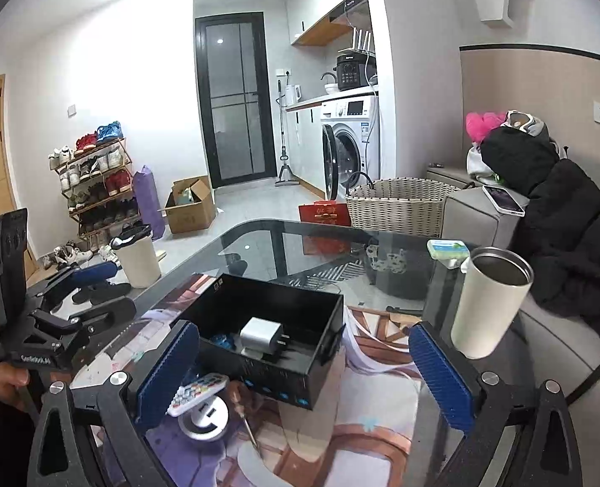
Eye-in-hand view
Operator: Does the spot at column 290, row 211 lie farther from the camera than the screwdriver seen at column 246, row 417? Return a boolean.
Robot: True
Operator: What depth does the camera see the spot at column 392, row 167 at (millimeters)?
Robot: About 1149mm
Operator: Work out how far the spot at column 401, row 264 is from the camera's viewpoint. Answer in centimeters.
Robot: About 47.4cm
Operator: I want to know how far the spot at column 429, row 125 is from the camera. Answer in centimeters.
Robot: About 108.9cm
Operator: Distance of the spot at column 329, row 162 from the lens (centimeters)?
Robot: About 164.3cm
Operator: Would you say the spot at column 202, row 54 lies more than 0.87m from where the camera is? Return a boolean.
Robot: True
